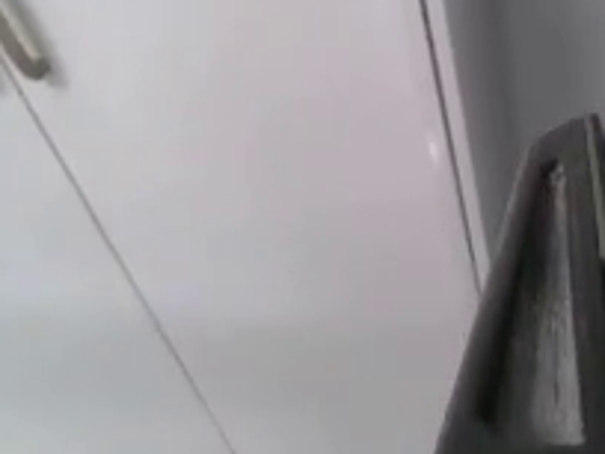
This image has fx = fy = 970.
Give me the depth of the spot at pixel x=173, y=126. In cm, please.
~76.4 cm
Which of the two, the spot at pixel x=114, y=111 or the spot at pixel x=250, y=375, is further from the camera?
the spot at pixel x=250, y=375
Depth estimate for the white cabinet at x=99, y=140, please. In cm, please.
~79.0 cm
How far is the spot at pixel x=114, y=111 away from the white cabinet at x=99, y=140 in cm?
~3.8 cm
What's the distance from my viewpoint to the spot at pixel x=360, y=250 in cm?
~85.9 cm
How far off is the spot at pixel x=111, y=120 from whoever took this picture in cm?
~76.9 cm
Camera-to-spot at pixel x=188, y=179 range in cm?
~81.5 cm
Need depth of the spot at pixel x=54, y=129 from the camera. In cm, please.
~78.8 cm
